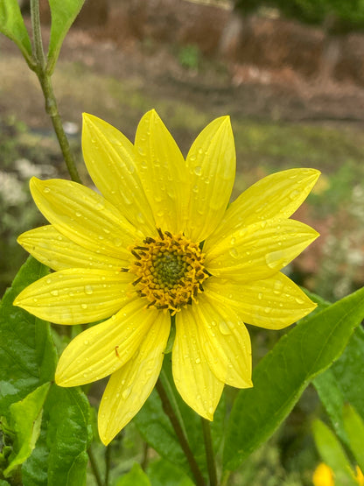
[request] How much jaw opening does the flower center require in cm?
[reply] 1.7 cm
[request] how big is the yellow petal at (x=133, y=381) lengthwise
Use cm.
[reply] 3.0 cm
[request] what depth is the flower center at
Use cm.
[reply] 20.4 cm
